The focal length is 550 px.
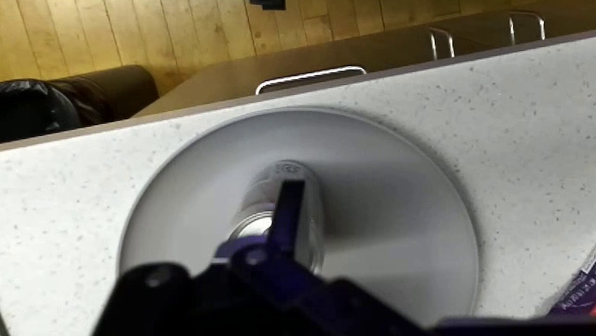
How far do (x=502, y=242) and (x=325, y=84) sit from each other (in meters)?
0.184

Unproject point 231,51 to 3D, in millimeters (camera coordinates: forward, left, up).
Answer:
(1243, 147, 261)

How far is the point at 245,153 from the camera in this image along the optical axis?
39.7 centimetres

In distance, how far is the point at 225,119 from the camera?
1.297 ft

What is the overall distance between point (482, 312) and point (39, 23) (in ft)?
3.772

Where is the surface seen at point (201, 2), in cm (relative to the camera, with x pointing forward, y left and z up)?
(121.4, 20.9, 36.1)

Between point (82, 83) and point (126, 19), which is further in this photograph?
point (126, 19)

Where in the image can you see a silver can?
(269, 196)

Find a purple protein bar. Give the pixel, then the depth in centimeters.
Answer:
[585,287], 41.0 centimeters

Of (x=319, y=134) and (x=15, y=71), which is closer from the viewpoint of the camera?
(x=319, y=134)

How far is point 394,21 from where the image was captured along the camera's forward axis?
1.211 metres

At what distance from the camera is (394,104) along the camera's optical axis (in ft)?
1.280

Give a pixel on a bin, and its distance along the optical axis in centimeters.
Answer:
(6, 113), 78.1 centimeters

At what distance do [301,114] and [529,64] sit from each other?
16.8 centimetres

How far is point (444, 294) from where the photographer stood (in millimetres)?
426

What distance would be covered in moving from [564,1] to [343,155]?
91.4cm

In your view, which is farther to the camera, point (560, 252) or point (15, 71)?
point (15, 71)

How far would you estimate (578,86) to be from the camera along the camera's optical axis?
38.2 cm

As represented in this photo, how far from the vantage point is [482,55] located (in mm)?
391

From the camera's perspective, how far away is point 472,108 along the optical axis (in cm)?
39.0
